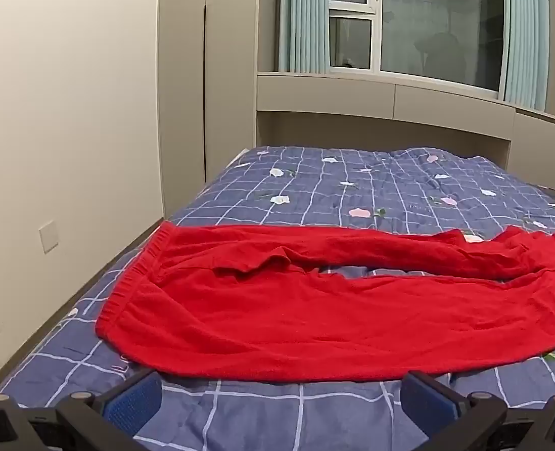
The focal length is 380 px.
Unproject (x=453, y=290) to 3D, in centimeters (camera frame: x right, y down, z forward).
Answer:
(21.1, 7.3, 41.0)

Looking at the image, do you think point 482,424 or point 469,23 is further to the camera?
point 469,23

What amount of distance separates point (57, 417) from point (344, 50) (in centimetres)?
251.9

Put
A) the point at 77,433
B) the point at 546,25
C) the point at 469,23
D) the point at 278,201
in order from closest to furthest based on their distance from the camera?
the point at 77,433
the point at 278,201
the point at 546,25
the point at 469,23

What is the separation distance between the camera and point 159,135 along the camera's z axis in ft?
6.335

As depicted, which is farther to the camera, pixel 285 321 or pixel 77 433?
pixel 285 321

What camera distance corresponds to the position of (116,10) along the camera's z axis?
1361 mm

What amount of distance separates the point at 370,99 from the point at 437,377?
1.658m

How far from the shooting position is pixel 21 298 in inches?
39.15

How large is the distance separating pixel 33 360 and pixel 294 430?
0.253m

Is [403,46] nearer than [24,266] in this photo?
No

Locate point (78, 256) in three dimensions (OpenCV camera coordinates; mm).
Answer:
(-771, 96, 1307)

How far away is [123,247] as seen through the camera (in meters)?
1.650

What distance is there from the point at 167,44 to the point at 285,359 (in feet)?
6.256

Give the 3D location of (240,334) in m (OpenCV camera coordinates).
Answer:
(-0.034, 0.099, 0.332)

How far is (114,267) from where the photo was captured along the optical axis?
47.9cm

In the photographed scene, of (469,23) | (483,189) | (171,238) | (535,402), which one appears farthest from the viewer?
(469,23)

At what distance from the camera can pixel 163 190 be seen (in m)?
2.033

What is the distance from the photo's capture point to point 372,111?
1.749 metres

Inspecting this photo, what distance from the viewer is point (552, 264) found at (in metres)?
0.469

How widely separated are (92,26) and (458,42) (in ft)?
7.454

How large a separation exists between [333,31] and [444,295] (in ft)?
7.378

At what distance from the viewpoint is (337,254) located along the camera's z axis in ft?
1.530
